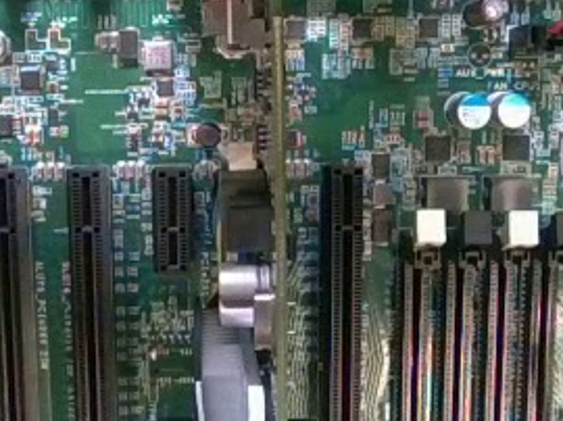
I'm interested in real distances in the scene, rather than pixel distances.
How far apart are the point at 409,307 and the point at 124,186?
7.6 cm

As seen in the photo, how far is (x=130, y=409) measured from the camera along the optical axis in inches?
8.15

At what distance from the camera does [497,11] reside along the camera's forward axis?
0.195 meters

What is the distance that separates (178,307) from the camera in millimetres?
205

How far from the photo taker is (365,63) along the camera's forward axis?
0.201m

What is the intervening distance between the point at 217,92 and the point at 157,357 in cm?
6.8

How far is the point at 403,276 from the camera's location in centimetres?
20.8

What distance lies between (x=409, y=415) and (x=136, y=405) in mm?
69

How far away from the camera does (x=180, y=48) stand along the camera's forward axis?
0.197m

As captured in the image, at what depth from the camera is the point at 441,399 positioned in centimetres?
21.2

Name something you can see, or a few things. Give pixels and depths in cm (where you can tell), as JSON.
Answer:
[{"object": "gpu", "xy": [249, 319]}, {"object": "green motherboard", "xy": [132, 90], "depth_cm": 19.7}]

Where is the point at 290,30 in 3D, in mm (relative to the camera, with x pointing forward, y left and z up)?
(199, -2, 43)

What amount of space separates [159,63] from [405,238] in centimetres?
7.3

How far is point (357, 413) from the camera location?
0.684 ft

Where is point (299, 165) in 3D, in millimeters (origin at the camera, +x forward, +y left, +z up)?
(202, -4, 11)
